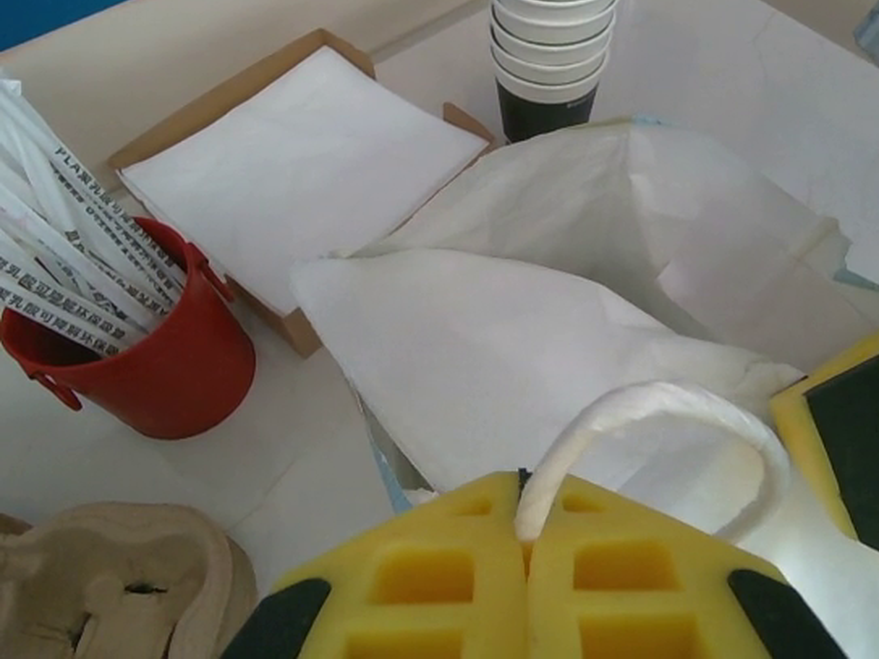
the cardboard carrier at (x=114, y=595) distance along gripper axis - 14.2cm
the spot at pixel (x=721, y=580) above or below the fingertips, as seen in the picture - below
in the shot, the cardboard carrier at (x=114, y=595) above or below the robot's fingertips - below
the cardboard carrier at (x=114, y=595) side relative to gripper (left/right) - left
